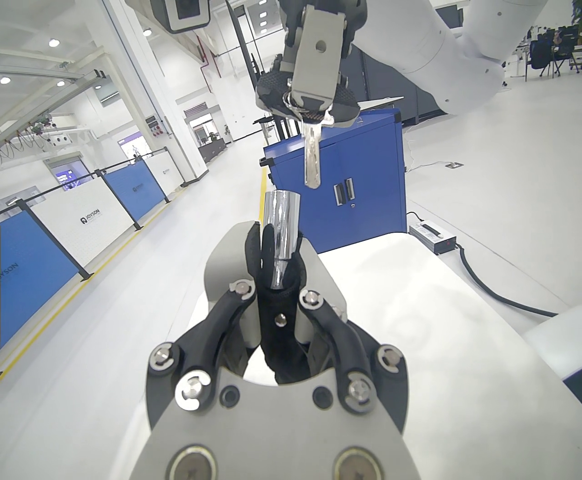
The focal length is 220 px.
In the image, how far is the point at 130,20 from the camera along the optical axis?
396.4 cm

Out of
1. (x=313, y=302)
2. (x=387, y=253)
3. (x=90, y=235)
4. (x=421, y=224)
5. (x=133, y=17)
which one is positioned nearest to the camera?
(x=313, y=302)

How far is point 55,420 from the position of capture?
3.692 feet

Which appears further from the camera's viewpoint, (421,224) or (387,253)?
(421,224)

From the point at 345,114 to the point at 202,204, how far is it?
4166mm

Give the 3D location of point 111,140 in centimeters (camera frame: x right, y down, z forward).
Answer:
(-417.3, -259.3, 521.9)

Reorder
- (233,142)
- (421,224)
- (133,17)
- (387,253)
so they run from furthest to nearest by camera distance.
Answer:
(233,142) > (133,17) > (421,224) > (387,253)

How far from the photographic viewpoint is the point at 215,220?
2990 millimetres

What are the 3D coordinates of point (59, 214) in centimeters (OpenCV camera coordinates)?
(-290.1, -39.1, 271.6)

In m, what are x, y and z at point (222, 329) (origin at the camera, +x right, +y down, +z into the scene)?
(-0.019, 0.029, 0.073)

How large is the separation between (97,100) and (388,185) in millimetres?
6916

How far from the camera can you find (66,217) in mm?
2785

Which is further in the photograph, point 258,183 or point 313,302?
point 258,183

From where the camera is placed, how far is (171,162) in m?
5.361

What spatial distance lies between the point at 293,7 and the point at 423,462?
0.415m

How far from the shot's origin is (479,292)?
39.08 inches

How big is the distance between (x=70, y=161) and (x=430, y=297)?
697.9 cm

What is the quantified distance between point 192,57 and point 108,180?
14.923 ft

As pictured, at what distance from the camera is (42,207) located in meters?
2.515

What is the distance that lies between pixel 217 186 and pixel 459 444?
16.439 feet

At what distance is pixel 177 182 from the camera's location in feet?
17.997

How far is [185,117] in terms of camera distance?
20.793 ft

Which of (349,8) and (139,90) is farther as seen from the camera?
(139,90)
